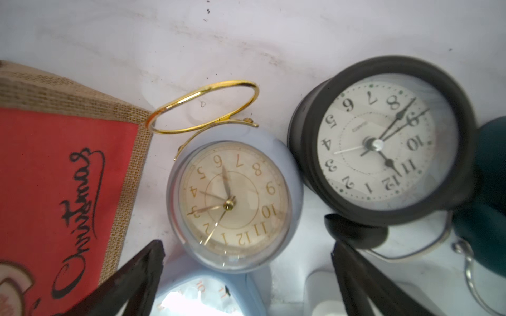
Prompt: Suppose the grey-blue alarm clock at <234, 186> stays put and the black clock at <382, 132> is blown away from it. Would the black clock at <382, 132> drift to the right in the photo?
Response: yes

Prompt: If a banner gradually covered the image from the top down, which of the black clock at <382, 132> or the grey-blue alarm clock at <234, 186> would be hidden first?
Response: the black clock

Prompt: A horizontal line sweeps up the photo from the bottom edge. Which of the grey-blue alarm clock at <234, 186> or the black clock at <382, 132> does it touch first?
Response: the grey-blue alarm clock

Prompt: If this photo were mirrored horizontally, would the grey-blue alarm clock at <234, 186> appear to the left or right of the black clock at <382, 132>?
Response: right

